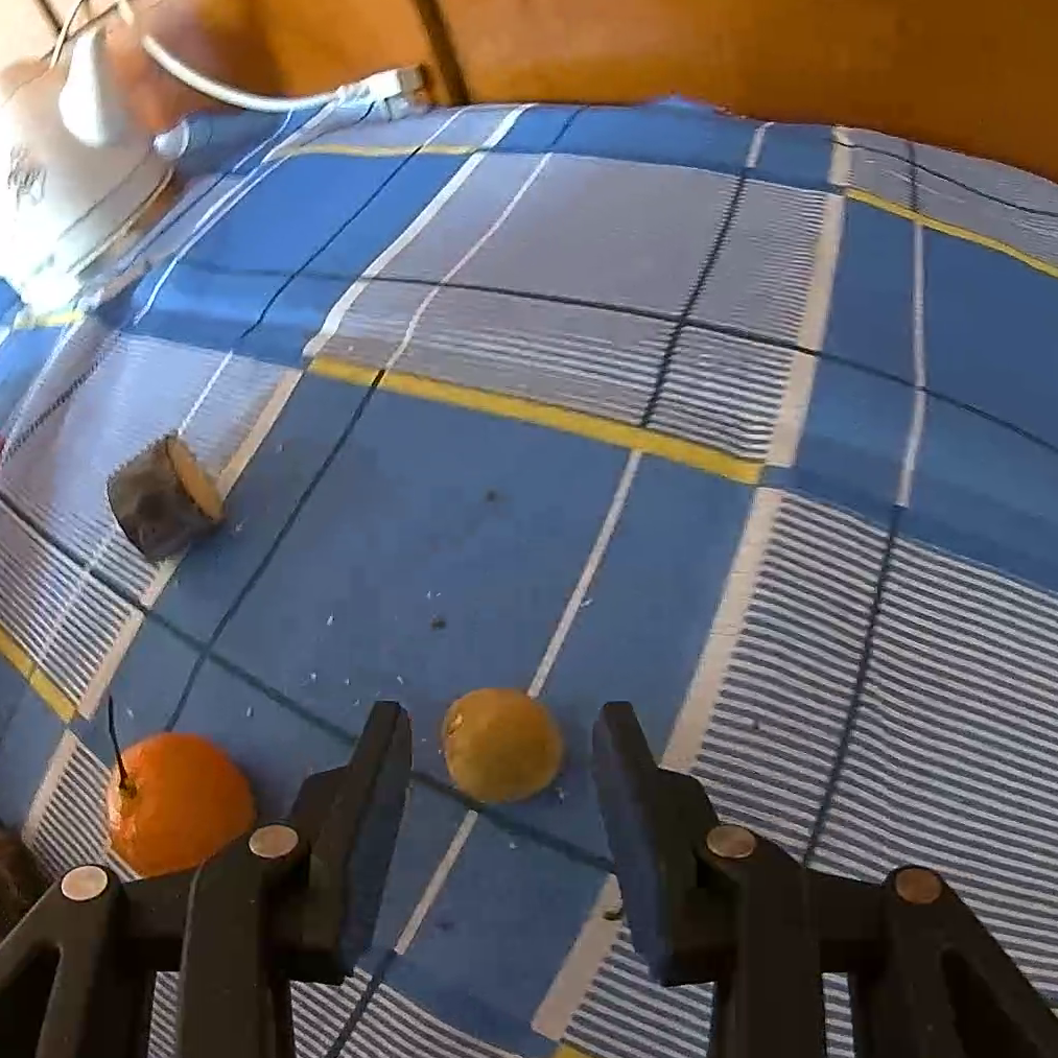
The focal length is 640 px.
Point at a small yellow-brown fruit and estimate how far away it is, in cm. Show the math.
Position in the image: (504, 749)
Edge pixels: (445, 758), (558, 730)
Span in pixels = sqrt((558 - 445)**2 + (758 - 730)**2) = 116 px
Actual span ~ 2.5 cm
Distance = focal length * actual span / span in pixels = 640 * 2.5 / 116 = 13.8 cm
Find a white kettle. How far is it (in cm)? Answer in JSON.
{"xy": [46, 169], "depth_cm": 27.1}
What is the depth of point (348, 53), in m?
0.33
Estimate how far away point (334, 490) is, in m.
0.20
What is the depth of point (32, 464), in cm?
23.8
